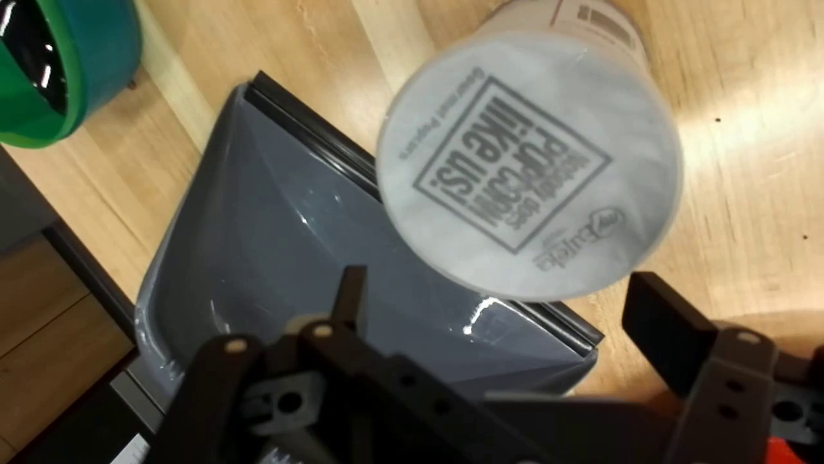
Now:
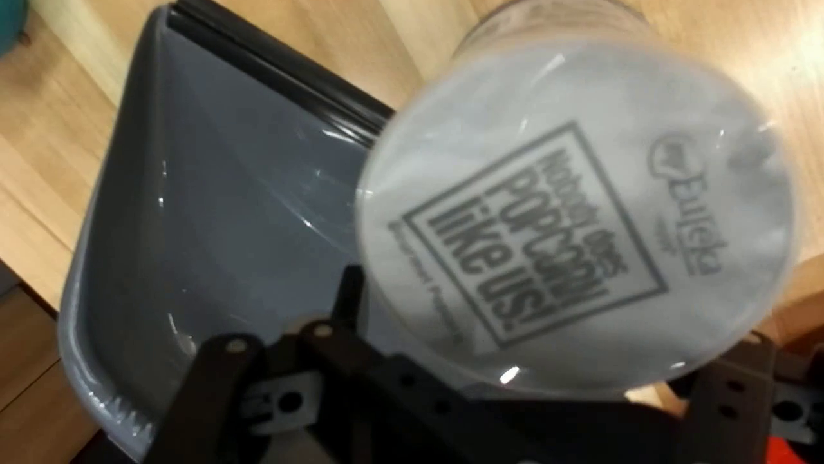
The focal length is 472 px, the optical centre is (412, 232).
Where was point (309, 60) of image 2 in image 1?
[343, 135]
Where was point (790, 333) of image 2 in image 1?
hidden
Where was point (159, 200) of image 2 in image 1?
[217, 214]
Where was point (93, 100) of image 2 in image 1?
[177, 134]
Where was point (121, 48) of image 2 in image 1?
[204, 103]
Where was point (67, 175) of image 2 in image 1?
[144, 182]
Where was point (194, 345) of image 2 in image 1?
[227, 325]
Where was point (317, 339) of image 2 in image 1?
on the gripper
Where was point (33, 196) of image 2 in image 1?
[113, 192]
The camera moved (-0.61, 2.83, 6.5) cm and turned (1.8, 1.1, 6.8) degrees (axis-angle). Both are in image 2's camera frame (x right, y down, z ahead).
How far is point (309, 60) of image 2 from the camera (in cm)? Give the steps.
Match in image 1: (343, 135)
Lens distortion: small
Corrected for the turn = (343, 135) rotated by (-1.8, -1.1, -6.8) degrees = (324, 159)
Shift in y = 159 − 60 = 99 px
Pixels from centre = 159 − 232 = -73 px
Depth = (focal length × move down − pixels from centre × move ahead) ÷ shift = (472 × 2.83 − (-73) × 6.5) ÷ 99 = (1335.76 − (-474.5)) ÷ 99 = 1810.26 ÷ 99 = 18.3 cm
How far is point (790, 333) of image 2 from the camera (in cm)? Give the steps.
Match in image 1: hidden, so can't triangulate
Depth ≈ 19.4 cm
